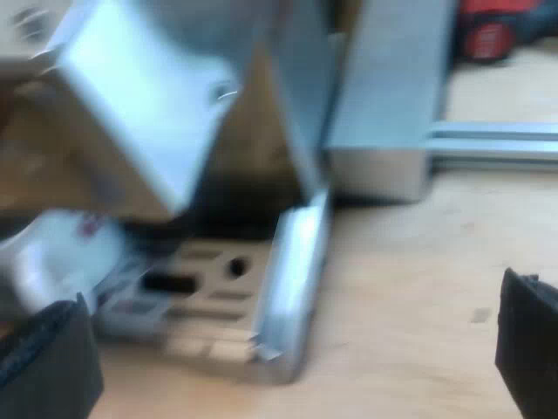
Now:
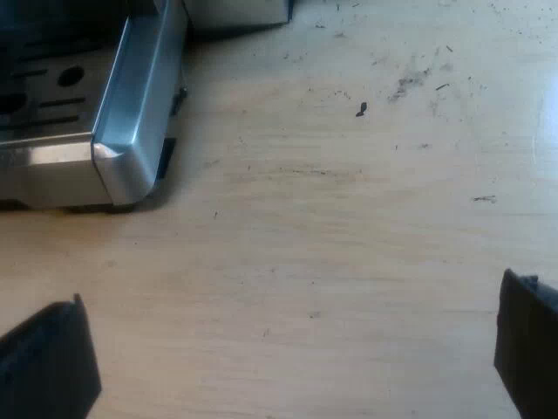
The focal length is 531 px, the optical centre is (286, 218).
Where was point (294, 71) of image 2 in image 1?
[423, 257]
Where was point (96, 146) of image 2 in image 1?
[259, 346]
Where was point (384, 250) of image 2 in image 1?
out of view
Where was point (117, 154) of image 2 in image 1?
[274, 355]
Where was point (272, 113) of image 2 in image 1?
[401, 301]
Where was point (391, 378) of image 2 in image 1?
out of view
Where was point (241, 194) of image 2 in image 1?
[370, 383]
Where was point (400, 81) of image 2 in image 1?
hidden
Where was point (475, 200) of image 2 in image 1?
out of view
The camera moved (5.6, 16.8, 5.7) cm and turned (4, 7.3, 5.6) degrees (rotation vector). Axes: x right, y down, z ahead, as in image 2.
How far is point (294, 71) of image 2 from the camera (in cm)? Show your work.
Match in image 1: (423, 257)
Lens distortion: small
With the camera's turn undone = (423, 257) rotated by (-4, -7.3, -5.6) degrees = (358, 283)
Parallax in y = 283 - 71 = 212 px
Pixels from centre = 283 - 218 = 65 px
Depth = (focal length · move down - pixels from centre · move ahead) / parallax = (531 · 16.8 - 65 · 5.7) / 212 = (8920.8 - 370.5) / 212 = 8550.3 / 212 = 40.3 cm
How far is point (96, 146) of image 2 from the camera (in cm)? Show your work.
Match in image 1: (259, 346)
Lens distortion: small
With the camera's turn undone = (259, 346) rotated by (-4, -7.3, -5.6) degrees = (204, 393)
Parallax in y = 393 - 146 = 247 px
Pixels from centre = 393 - 218 = 175 px
Depth = (focal length · move down - pixels from centre · move ahead) / parallax = (531 · 16.8 - 175 · 5.7) / 247 = (8920.8 - 997.5) / 247 = 7923.3 / 247 = 32.1 cm
